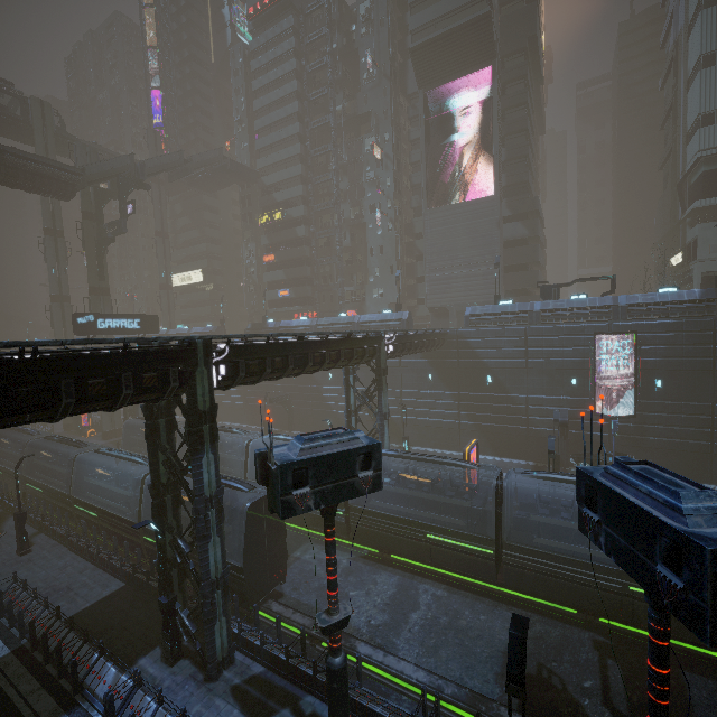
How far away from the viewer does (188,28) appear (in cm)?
6619

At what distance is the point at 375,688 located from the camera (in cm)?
1306

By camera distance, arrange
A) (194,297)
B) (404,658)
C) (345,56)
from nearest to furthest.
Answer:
(404,658)
(345,56)
(194,297)

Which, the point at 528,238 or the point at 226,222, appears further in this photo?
the point at 226,222

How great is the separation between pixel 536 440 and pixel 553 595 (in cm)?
1767

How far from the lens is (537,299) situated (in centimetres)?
4300

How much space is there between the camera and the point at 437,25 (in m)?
40.7

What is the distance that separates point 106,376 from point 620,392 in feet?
109

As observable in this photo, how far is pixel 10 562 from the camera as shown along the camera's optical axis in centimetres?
2017

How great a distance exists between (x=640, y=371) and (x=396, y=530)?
22544 mm

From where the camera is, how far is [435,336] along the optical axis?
31594 mm

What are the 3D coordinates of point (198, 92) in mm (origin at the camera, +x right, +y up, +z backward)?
(-30365, 50608, -68188)

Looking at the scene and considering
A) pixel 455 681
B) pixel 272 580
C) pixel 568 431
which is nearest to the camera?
pixel 455 681

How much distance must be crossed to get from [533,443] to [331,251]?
129 ft

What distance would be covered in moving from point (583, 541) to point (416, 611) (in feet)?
28.1

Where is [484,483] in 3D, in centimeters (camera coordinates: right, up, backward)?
(976, -967, -2777)

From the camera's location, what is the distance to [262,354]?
14.2 metres

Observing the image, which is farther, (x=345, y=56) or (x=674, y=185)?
(x=345, y=56)

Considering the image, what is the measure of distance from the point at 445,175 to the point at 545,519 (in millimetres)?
61808

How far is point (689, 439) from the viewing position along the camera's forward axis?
26328mm

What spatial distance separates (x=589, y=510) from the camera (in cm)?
639

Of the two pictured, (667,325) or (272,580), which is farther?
(667,325)

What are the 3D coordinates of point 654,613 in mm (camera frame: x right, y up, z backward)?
(4565, -3927, -5523)
